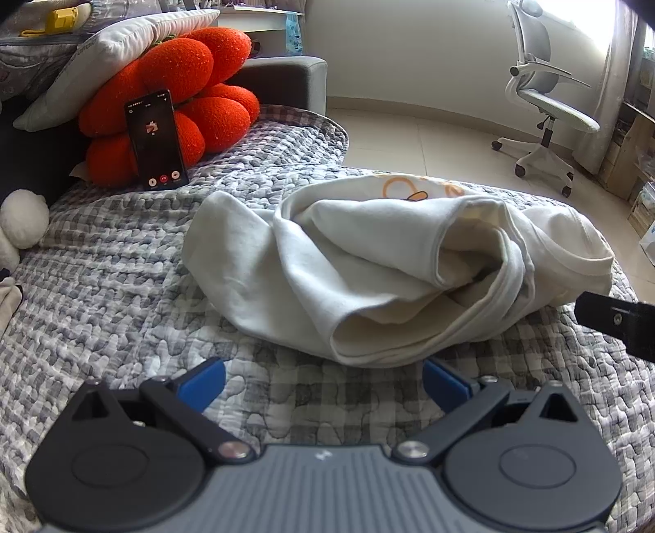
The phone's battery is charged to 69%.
As seen in the photo, which lies farther from the camera: point (446,438) or point (262,118)?

Point (262,118).

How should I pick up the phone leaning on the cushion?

Hold it gently by its side edges so you don't press anything on the lit screen.

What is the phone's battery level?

69%

Which is farther away in this picture, the crumpled white garment near (369,267) or the phone near (158,142)?

The phone.

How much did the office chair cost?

The photo can't tell me that.

Tell me the distance from the camera to the grey checked quilt near (123,295). No need to be exact. Spell it out.

Twenty-eight centimetres.

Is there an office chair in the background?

Yes, there is.

What's the 3D distance point (446,438) to the phone near (158,142)? No need to be exact. Spell it out.

Forty-nine centimetres.

